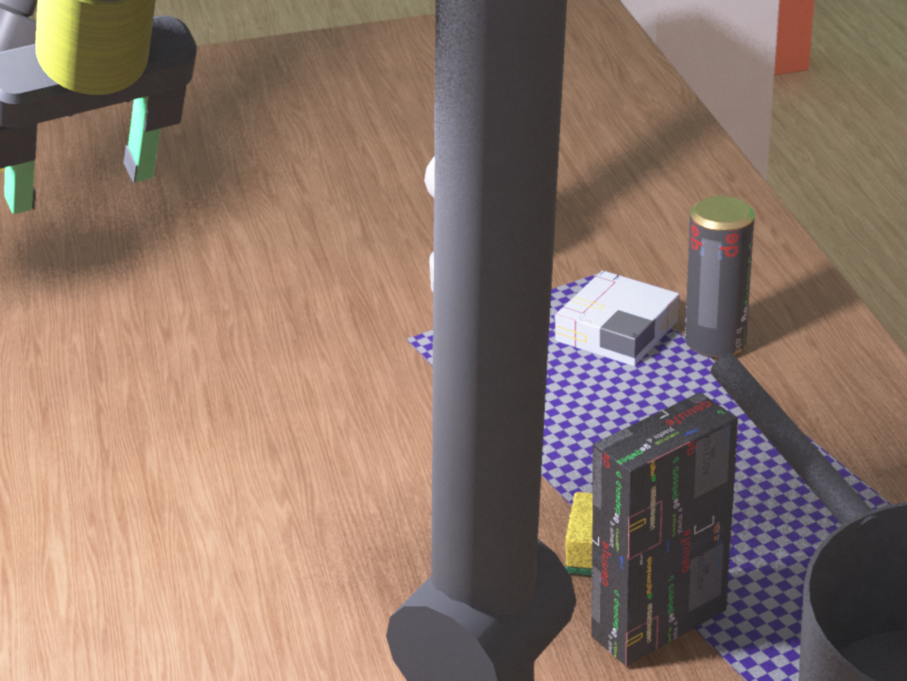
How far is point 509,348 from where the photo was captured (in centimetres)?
92.5

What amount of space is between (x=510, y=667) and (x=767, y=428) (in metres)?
0.318

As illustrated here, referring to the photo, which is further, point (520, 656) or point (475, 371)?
point (520, 656)

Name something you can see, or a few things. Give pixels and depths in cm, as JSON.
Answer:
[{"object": "box", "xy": [661, 526], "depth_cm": 120.2}]

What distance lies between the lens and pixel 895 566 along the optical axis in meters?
1.233

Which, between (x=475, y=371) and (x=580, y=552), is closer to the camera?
(x=475, y=371)

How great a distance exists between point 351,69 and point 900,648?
3.454 feet

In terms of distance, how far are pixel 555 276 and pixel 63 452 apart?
0.481 meters

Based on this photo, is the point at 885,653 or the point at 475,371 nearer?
the point at 475,371

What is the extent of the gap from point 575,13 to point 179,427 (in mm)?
889

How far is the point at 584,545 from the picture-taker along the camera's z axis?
131.5 centimetres

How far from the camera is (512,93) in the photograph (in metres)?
0.838

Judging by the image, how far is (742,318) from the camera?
1.537m

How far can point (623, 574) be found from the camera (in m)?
1.209

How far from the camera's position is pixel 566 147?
1889 millimetres

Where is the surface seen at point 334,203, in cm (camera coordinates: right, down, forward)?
(-11.8, -13.6, 180.8)

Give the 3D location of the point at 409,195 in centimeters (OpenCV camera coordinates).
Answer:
(-4.4, -14.5, 181.6)

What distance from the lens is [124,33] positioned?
937mm
